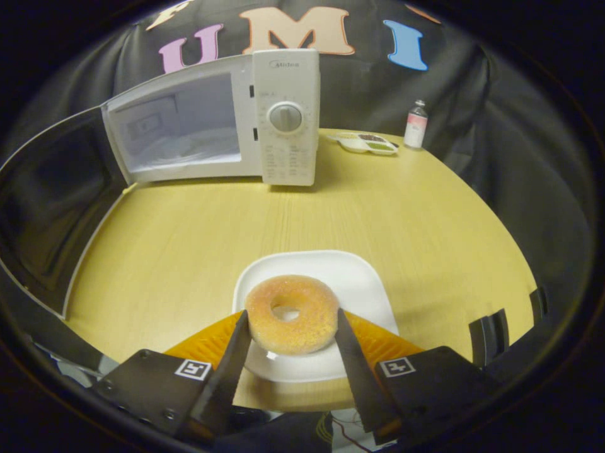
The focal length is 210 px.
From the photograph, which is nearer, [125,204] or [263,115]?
[263,115]

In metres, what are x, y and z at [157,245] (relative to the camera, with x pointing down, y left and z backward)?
(0.028, 0.197, -0.222)

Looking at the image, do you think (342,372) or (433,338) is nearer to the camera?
(342,372)

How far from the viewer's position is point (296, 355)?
0.112m

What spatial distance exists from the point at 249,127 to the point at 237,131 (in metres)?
0.022

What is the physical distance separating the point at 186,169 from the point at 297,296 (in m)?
0.330

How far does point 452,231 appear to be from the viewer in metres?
0.258

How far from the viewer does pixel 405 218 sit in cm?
27.8

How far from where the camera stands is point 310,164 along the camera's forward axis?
0.912 ft

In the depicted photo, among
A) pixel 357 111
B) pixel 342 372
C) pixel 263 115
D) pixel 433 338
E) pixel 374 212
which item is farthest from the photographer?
pixel 357 111

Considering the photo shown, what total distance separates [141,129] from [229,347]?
0.529m

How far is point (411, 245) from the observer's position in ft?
0.774

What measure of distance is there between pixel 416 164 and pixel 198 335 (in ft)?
1.843

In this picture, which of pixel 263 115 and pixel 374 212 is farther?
pixel 374 212

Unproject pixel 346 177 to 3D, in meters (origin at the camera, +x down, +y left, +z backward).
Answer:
(-0.103, -0.083, -0.359)

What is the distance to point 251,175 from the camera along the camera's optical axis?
1.090 feet

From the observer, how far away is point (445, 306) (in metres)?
0.167

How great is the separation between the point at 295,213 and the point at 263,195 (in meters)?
0.071

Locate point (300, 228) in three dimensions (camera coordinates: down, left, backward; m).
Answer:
(0.002, 0.003, -0.255)

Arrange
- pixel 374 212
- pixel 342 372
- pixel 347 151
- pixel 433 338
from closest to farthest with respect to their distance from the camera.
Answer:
1. pixel 342 372
2. pixel 433 338
3. pixel 374 212
4. pixel 347 151

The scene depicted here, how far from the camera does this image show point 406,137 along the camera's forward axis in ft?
1.746

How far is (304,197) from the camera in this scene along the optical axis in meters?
0.307

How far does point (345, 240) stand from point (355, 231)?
0.074 ft
